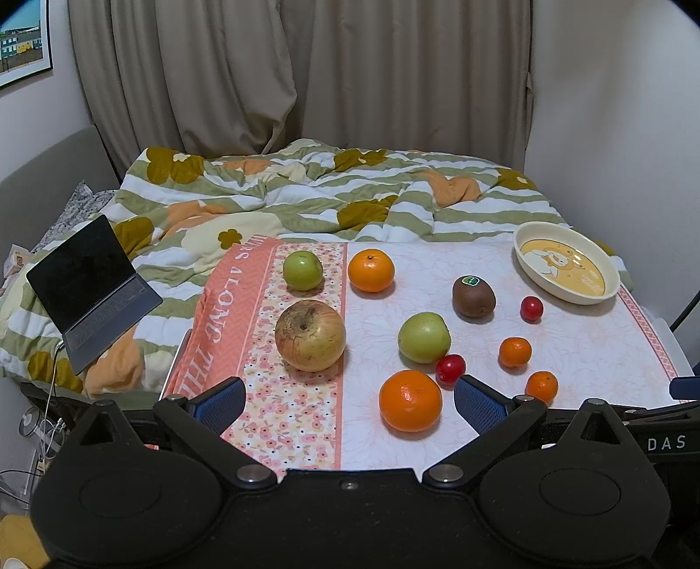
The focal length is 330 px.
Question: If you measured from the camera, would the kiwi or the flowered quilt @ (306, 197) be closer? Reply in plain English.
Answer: The kiwi sits closer.

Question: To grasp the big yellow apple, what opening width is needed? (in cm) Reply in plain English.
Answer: Maybe 7.0 cm.

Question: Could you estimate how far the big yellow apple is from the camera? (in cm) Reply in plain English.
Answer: Roughly 30.4 cm from the viewpoint.

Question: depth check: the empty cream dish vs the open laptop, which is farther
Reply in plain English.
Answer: The open laptop is the more distant one.

